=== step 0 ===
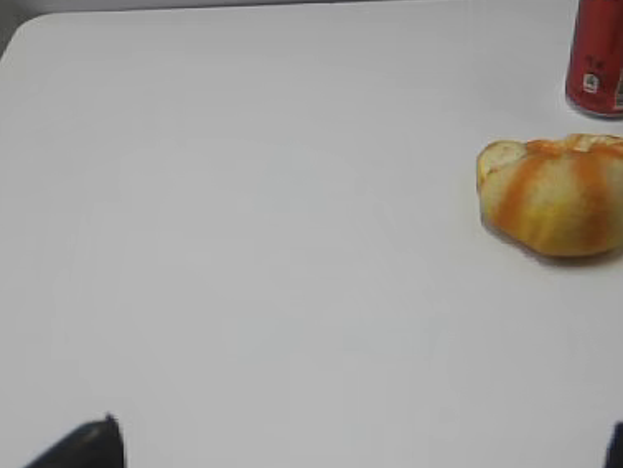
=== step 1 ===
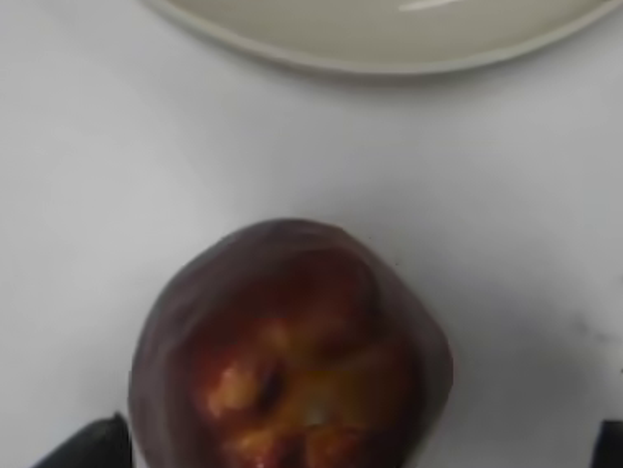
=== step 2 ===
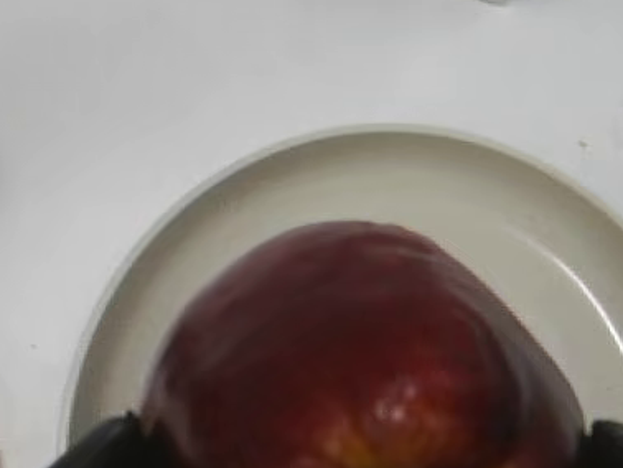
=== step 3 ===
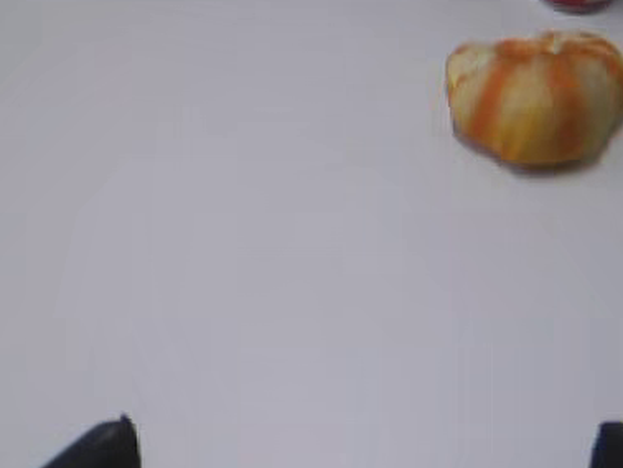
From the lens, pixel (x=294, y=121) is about 50.8cm away.
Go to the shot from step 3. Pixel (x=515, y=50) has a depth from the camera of 44.8cm.
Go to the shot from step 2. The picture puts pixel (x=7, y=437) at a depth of 23.7cm.
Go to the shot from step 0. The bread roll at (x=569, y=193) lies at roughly 44.2cm from the camera.
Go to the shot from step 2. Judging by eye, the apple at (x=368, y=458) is 8.7cm from the camera.
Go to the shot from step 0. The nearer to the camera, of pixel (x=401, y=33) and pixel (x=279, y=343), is pixel (x=279, y=343).
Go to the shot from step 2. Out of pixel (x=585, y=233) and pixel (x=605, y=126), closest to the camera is pixel (x=585, y=233).
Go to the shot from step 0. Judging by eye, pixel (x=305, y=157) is 55.6cm from the camera.
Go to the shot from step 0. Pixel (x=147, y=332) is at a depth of 45.0cm.
